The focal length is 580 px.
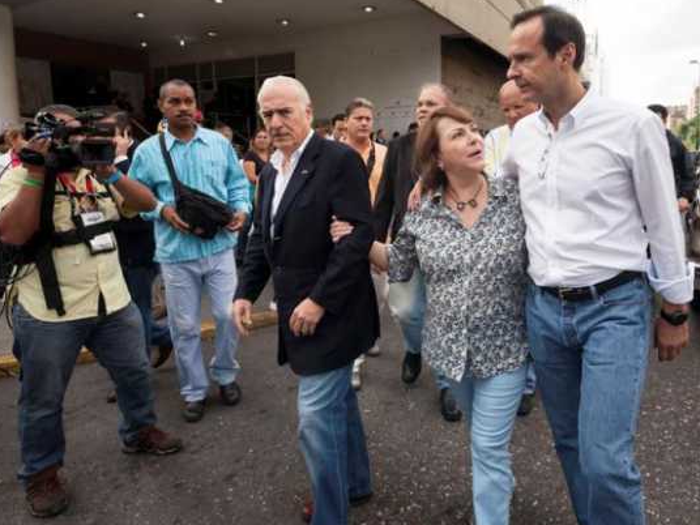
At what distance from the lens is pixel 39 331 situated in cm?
270

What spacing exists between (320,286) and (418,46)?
1376 centimetres

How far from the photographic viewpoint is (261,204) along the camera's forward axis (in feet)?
8.53

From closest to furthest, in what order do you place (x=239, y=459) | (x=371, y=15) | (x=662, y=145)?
(x=662, y=145) → (x=239, y=459) → (x=371, y=15)

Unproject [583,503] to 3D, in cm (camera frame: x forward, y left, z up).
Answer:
(229, -90, -93)

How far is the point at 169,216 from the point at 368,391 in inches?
72.1

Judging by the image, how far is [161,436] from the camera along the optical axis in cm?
334

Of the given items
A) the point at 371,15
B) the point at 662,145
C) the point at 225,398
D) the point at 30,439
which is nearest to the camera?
the point at 662,145

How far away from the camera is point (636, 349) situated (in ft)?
6.28

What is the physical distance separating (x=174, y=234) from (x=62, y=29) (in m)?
15.7

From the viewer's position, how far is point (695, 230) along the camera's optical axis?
5416 mm

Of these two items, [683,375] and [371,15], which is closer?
[683,375]

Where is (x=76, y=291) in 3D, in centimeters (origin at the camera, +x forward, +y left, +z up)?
(278, 132, -14)

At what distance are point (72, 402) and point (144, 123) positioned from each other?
665 inches

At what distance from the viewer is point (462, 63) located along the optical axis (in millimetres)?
16241

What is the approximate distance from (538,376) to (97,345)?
85.6 inches

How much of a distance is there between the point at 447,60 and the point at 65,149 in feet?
45.4

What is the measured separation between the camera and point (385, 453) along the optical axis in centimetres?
329

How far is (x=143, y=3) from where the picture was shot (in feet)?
44.3

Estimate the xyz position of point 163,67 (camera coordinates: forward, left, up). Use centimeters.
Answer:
(1931, 623, 653)

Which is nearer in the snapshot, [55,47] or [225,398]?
[225,398]

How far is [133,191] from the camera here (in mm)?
2909

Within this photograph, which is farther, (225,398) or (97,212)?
(225,398)
